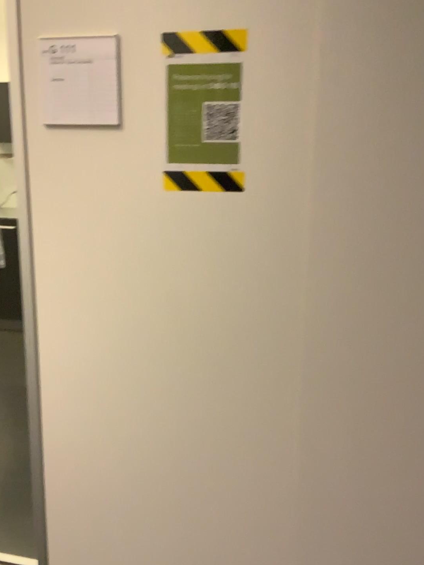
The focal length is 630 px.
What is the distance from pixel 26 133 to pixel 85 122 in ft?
0.60

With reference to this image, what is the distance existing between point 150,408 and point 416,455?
71 centimetres

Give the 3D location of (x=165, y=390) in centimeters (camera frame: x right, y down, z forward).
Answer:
(-13, 30, 173)

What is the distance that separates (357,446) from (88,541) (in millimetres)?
873

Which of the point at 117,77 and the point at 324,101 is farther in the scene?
the point at 117,77

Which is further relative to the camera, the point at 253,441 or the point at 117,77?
the point at 253,441

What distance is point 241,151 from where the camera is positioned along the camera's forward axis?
1.54 m

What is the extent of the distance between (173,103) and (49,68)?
34cm

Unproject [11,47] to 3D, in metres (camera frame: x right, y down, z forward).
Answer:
(-0.52, -0.60, 1.63)

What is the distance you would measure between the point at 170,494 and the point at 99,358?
44 cm

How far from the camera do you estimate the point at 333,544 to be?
5.56ft

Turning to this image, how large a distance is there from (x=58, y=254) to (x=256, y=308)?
559 mm

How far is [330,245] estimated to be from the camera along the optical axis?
1530 millimetres

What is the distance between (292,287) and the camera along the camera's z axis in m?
1.58

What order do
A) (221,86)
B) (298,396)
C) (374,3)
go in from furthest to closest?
1. (298,396)
2. (221,86)
3. (374,3)

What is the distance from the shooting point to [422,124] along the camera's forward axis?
1420 mm

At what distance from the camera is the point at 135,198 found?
5.34 feet

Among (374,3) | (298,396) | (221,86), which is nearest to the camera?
(374,3)

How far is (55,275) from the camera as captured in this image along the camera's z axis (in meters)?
1.73

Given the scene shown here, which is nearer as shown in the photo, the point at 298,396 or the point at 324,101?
the point at 324,101

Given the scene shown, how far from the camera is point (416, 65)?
4.58 ft

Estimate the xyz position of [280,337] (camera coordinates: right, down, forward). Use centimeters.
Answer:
(17, 14, 161)

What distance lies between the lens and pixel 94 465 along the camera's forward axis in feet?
6.01
